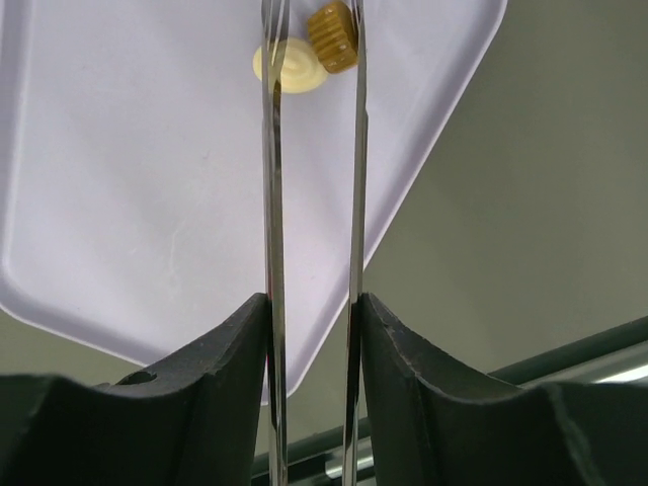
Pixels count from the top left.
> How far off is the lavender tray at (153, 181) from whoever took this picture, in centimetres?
23.2 centimeters
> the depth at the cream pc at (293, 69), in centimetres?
19.7 centimeters
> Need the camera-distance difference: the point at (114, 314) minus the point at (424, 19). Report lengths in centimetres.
8.3 centimeters
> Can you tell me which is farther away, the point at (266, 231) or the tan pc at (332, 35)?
the point at (266, 231)
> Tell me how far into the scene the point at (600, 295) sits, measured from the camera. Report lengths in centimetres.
25.1 centimeters
